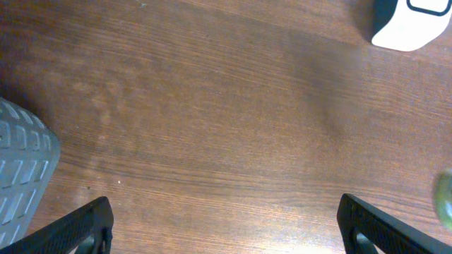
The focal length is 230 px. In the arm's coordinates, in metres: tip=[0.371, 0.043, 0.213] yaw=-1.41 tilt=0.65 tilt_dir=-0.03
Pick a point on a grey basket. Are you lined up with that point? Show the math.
Grey basket: pixel (30, 149)
Going straight down, the gripper lands at: (202, 181)
Error right in the picture ≈ -0.164 m
Error up in the picture ≈ 0.033 m
Picture right, in the arm's axes = (cos(yaw), sin(yaw)) = (cos(-1.41), sin(-1.41)) = (0.160, -0.987)
Picture up, in the arm's axes = (-sin(yaw), cos(yaw)) = (0.987, 0.160)
Move = error right × picture right + error up × picture up = -0.164 × (0.160, -0.987) + 0.033 × (0.987, 0.160) = (0.006, 0.167) m
Target = tip + move = (0.371, 0.043) + (0.006, 0.167) = (0.377, 0.210) m
Length of the move = √(0.006² + 0.167²) = 0.167 m
Lined up (within 0.02 m)? 0.167 ≥ 0.02, so no
